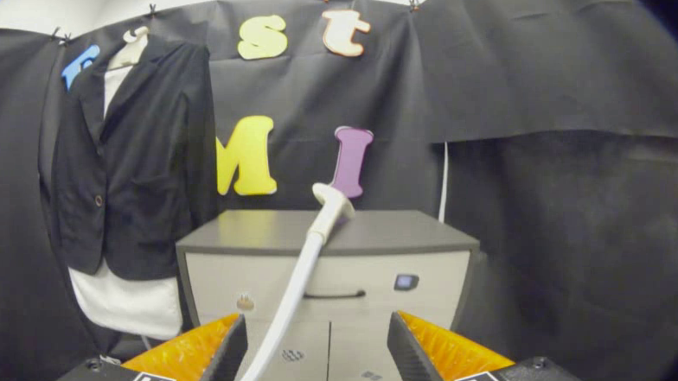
What depth does the camera see the grey cabinet at (327,326) at?

approximately 0.435m

The surface at (278,244) and the surface at (537,134): which one is nearer to the camera?

the surface at (278,244)

Estimate depth: the white shirt at (132,301).

approximately 0.429m

Distance of the surface at (476,221) from the lens?

approximately 0.828m

What is the depth value of the surface at (347,357)?

approximately 0.454m

What's the camera's distance to the surface at (515,259)?

approximately 0.643m

Which lies at the greater depth: the surface at (407,29) or the surface at (239,286)?

the surface at (407,29)

